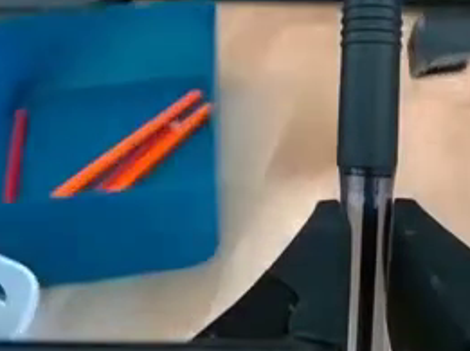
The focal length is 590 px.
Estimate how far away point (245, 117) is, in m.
0.462
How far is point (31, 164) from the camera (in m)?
0.424
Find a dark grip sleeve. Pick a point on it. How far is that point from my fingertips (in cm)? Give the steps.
Where the fingertips would meet: at (367, 232), depth ≈ 11.0 cm
Dark grip sleeve: at (370, 22), depth ≈ 10.6 cm
Forward = object depth - fingertip depth = 10.6 - 11.0 = -0.4 cm
Right of the fingertips ≈ 0.0 cm
Down from the fingertips ≈ -3.9 cm
Distance = sqrt(forward^2 + right^2 + down^2) = sqrt((-0.4)^2 + 0.0^2 + (-3.9)^2) = 3.9 cm
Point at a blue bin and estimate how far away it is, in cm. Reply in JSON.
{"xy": [94, 67], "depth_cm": 50.9}
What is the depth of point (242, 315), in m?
0.064
